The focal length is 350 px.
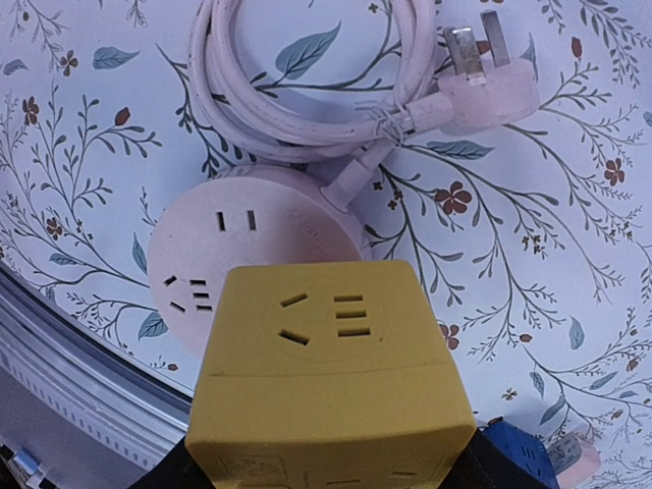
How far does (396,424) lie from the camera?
59mm

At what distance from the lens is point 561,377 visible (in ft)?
0.571

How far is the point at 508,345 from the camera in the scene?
0.169 m

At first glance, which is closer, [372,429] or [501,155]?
[372,429]

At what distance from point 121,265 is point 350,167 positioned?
0.472 ft

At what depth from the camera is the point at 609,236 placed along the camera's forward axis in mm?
140

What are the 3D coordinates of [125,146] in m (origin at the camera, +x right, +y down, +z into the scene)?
(-0.103, -0.049, 0.152)

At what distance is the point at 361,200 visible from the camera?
15.0 cm

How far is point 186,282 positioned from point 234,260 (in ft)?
0.089

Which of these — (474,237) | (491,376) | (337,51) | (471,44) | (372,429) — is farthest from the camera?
(491,376)

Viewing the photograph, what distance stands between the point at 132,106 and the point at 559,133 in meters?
0.201

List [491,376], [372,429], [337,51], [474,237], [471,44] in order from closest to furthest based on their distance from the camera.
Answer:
[372,429] < [471,44] < [337,51] < [474,237] < [491,376]

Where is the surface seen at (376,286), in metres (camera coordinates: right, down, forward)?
(0.013, 0.012, 0.093)

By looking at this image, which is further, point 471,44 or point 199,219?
point 199,219

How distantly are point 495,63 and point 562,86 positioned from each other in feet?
0.145

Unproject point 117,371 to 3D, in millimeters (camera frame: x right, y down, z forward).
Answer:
(-159, 97, 218)

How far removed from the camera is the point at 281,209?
12.5 centimetres

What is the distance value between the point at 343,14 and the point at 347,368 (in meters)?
0.130

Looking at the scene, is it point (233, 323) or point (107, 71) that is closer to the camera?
point (233, 323)

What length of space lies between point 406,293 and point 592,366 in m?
0.181

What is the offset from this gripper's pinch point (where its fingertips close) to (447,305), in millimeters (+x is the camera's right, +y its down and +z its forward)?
(58, -22, 71)

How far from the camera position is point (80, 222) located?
0.565 feet

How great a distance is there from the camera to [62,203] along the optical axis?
169 mm

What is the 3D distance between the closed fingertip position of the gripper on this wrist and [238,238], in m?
0.075

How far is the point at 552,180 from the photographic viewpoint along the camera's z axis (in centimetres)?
13.5

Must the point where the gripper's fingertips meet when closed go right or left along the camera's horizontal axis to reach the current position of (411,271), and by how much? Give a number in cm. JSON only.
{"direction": "right", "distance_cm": 2.3}

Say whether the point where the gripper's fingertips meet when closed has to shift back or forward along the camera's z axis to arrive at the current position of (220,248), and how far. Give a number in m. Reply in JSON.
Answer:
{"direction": "forward", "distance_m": 0.040}
